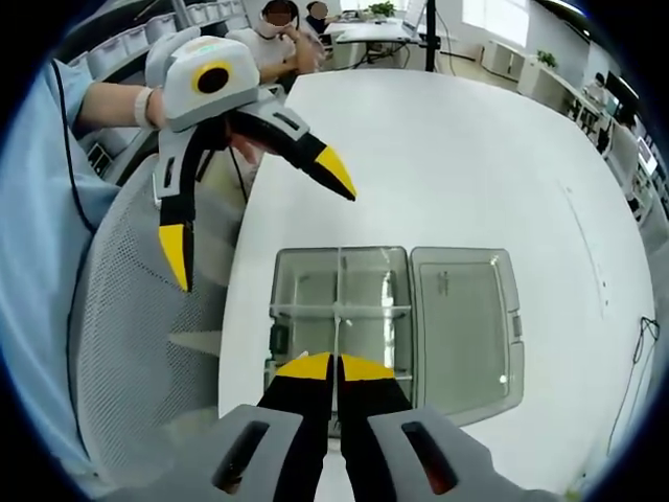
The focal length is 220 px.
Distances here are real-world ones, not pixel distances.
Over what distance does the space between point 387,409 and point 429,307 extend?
5.22 inches

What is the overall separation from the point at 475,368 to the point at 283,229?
0.26m

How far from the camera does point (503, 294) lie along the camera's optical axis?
0.17 meters

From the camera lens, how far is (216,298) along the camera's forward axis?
26.6 centimetres

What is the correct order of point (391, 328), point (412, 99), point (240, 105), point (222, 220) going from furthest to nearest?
point (412, 99) > point (222, 220) > point (391, 328) > point (240, 105)

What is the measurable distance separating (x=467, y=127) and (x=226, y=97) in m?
0.41

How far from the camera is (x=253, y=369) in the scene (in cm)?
19.7

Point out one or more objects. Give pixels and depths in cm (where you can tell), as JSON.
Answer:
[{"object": "box", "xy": [304, 277], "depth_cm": 23.3}, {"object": "mesh chair", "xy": [158, 356]}]

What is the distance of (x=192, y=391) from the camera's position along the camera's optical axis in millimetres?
203

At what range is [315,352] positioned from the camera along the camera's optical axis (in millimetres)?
198

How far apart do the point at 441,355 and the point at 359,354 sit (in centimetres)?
7.6

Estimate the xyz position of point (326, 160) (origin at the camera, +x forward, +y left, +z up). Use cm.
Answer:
(16.6, 0.7, 7.6)

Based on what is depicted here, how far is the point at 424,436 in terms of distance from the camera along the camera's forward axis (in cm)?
4.4

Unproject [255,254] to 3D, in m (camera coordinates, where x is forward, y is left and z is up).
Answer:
(0.254, 0.096, 0.001)

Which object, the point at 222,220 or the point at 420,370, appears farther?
the point at 222,220

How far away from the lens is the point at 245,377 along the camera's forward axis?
194mm

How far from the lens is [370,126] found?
1.101ft

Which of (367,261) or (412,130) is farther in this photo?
(412,130)
